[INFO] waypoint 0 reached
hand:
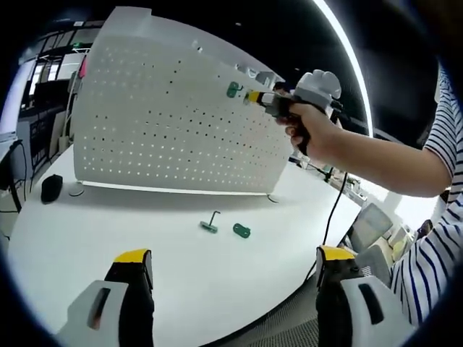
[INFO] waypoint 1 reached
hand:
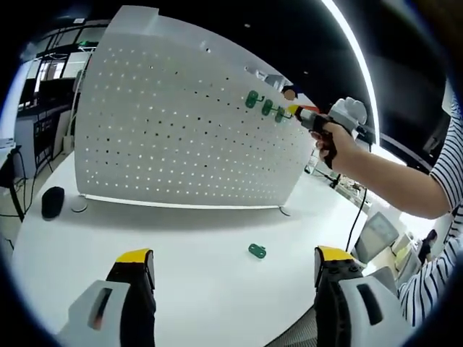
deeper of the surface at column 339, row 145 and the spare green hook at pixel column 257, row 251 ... The spare green hook at pixel column 257, row 251.
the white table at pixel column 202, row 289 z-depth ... 20.7 centimetres.
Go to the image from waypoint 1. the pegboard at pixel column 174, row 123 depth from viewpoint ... 27.8 centimetres.
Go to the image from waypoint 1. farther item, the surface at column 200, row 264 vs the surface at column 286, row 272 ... The surface at column 286, row 272.
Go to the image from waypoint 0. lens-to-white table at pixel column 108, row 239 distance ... 19.3 centimetres.
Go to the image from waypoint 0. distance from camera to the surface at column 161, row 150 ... 34.3 centimetres.
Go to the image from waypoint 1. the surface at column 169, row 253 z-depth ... 25.0 centimetres.
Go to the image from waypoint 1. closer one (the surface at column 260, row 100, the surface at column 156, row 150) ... The surface at column 156, row 150.
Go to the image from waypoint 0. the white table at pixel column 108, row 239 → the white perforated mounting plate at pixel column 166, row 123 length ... 27.7 centimetres.
